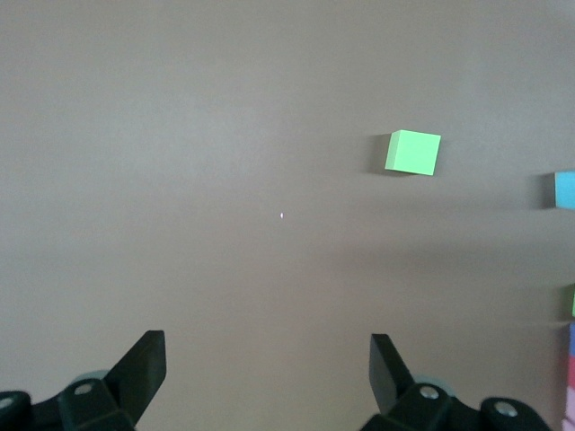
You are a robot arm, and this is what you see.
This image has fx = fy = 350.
<question>At what distance from the camera does the point at (479, 16) appear (centimeters)?</question>
<answer>55.2</answer>
<question>Distance of the point at (30, 380) relative to the point at (497, 326) (centimeters)?</question>
<answer>88.7</answer>
<question>Estimate depth: the point at (30, 380). Give it in centimeters.</question>
<answer>67.4</answer>
<question>Estimate the camera's range to the point at (278, 377). Give it in centimeters.</question>
<answer>65.1</answer>
<question>Estimate the distance between the camera and the point at (541, 32). Give it in centimeters.</question>
<answer>55.2</answer>
<question>how far away is the point at (263, 281) from the camera in this shot
Give it in centimeters.</question>
<answer>62.7</answer>
